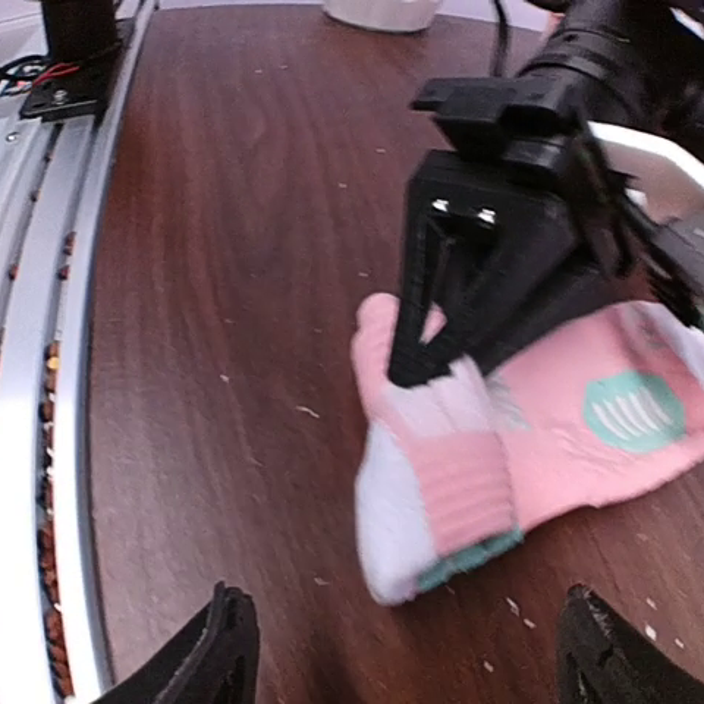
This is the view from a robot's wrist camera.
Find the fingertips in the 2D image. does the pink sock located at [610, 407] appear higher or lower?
higher
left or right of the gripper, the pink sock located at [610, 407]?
right
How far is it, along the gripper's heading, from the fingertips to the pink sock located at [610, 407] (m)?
0.115 meters
